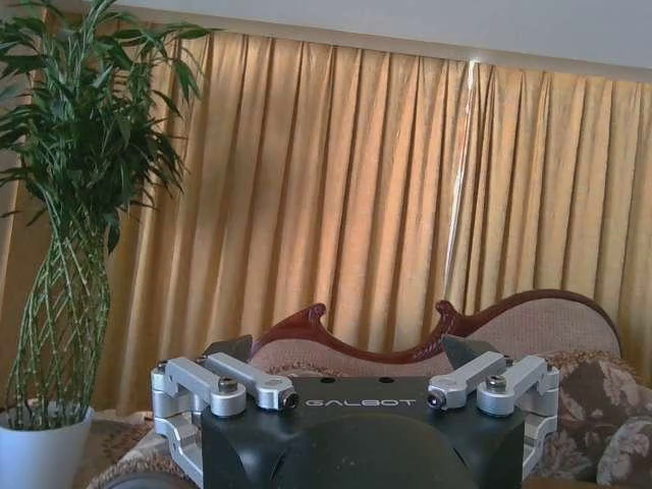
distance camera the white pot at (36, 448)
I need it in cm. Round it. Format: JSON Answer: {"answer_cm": 149}
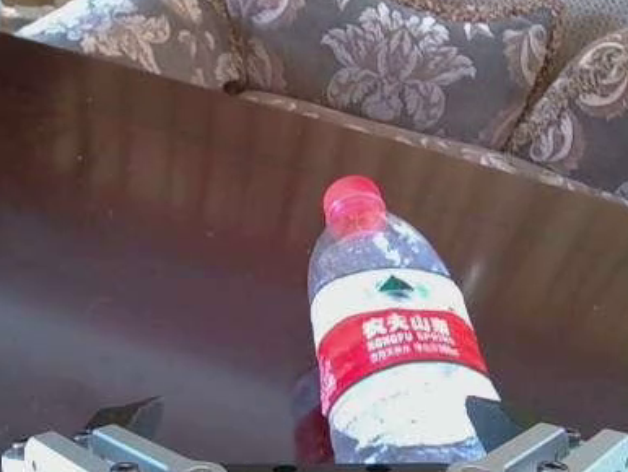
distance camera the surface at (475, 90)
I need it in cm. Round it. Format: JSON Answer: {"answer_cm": 135}
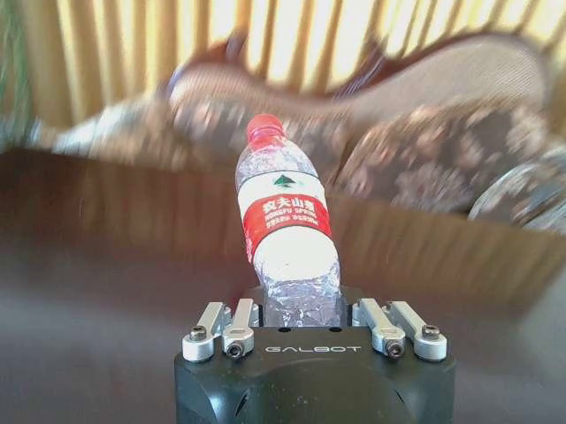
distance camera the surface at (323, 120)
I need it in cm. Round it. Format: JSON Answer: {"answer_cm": 140}
